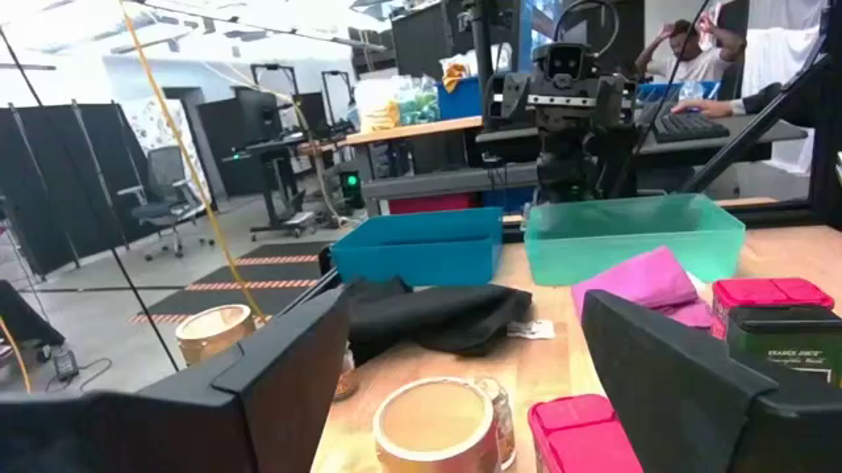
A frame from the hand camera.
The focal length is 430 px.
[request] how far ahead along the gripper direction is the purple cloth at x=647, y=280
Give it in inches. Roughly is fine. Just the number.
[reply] 12
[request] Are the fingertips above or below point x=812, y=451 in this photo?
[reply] above
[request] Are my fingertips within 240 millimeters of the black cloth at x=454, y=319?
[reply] no
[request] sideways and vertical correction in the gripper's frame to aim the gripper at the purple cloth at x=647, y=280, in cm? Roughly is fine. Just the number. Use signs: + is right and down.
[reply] [22, 13]
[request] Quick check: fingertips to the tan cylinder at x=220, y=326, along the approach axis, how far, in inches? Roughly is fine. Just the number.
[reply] 8
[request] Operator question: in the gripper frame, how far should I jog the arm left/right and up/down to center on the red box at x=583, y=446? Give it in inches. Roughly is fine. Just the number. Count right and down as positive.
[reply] [3, 4]
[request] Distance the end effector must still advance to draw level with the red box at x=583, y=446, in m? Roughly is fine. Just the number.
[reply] 0.07
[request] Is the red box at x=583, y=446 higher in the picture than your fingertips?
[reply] no
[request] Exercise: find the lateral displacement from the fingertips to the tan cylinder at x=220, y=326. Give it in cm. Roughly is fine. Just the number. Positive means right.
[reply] -18
